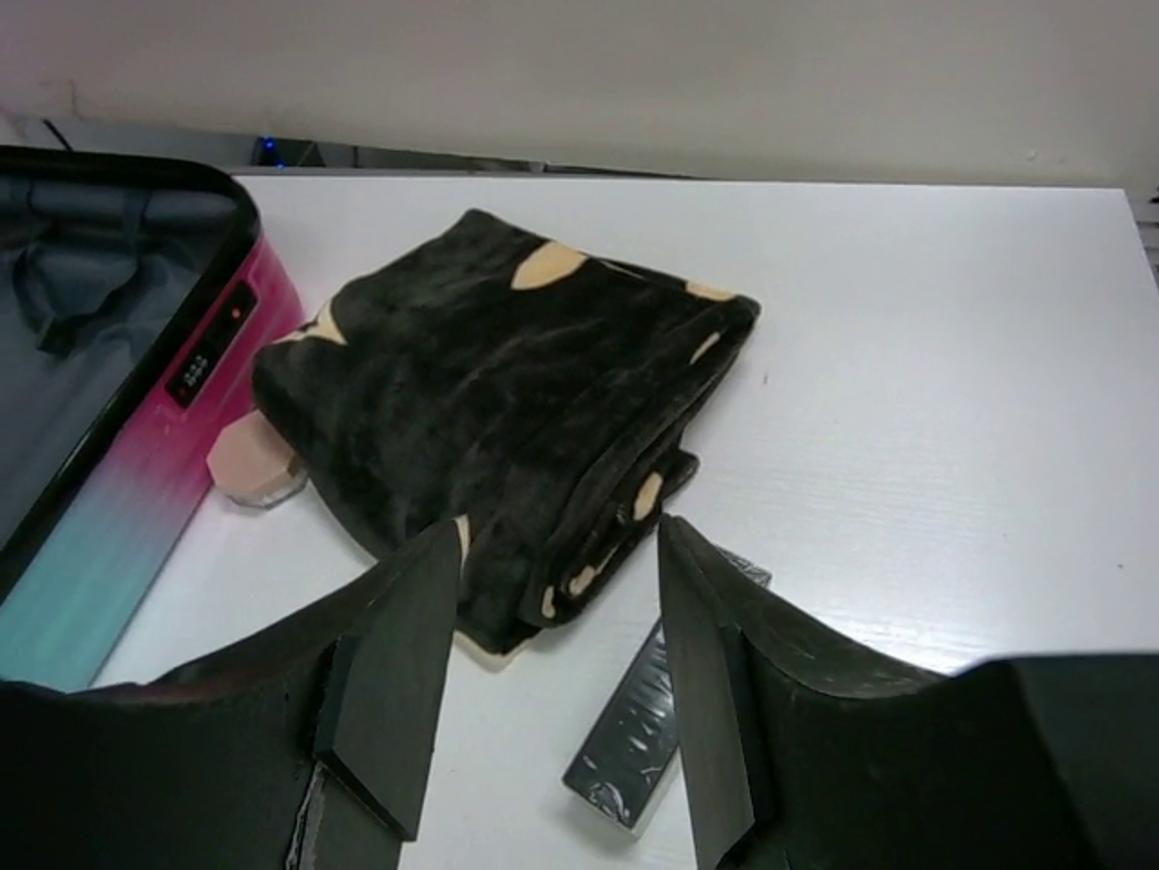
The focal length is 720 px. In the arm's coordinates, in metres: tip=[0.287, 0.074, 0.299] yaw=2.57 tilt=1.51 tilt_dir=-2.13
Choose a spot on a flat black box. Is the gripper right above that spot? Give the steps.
Flat black box: pixel (652, 725)
Going straight down, the gripper lands at: (637, 774)
Error right in the image ≈ 0.008 m
Error up in the image ≈ 0.022 m
Image right, in the arm's axes = (cos(yaw), sin(yaw)) = (cos(2.57), sin(2.57)) = (-0.841, 0.541)
Image up, in the arm's axes = (-sin(yaw), cos(yaw)) = (-0.541, -0.841)
Move = error right * image right + error up * image up = 0.008 * (-0.841, 0.541) + 0.022 * (-0.541, -0.841) = (-0.019, -0.014) m
Target = tip + move = (0.287, 0.074) + (-0.019, -0.014) = (0.268, 0.060) m
Distance to move = sqrt((-0.019)^2 + (-0.014)^2) = 0.024 m
Lined up (within 0.02 m)? 0.024 >= 0.02, so no
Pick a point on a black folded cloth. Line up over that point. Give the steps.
Black folded cloth: pixel (506, 390)
Going straight down, the gripper lands at: (637, 774)
Error right in the image ≈ -0.066 m
Error up in the image ≈ 0.210 m
Image right, in the arm's axes = (cos(yaw), sin(yaw)) = (cos(2.57), sin(2.57)) = (-0.841, 0.541)
Image up, in the arm's axes = (-sin(yaw), cos(yaw)) = (-0.541, -0.841)
Move = error right * image right + error up * image up = -0.066 * (-0.841, 0.541) + 0.210 * (-0.541, -0.841) = (-0.058, -0.212) m
Target = tip + move = (0.287, 0.074) + (-0.058, -0.212) = (0.229, -0.138) m
Distance to move = sqrt((-0.058)^2 + (-0.212)^2) = 0.220 m
Lined up before moving (within 0.02 m)? 0.220 >= 0.02, so no
